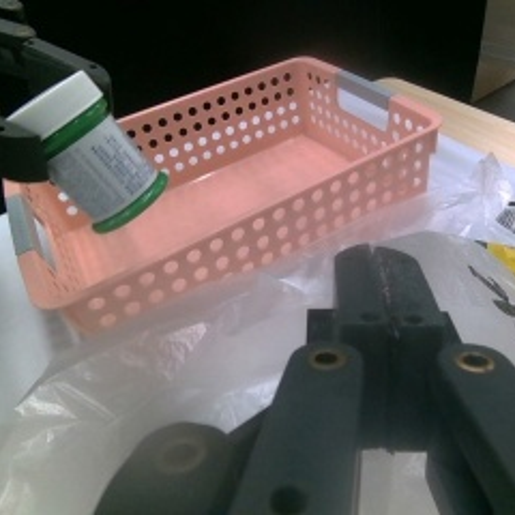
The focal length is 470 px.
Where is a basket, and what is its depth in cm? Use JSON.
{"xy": [305, 151], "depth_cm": 49.3}
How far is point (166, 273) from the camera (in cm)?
27.3
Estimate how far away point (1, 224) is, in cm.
46.7
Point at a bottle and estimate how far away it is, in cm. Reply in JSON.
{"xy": [95, 155], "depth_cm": 17.3}
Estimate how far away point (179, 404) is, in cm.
28.2
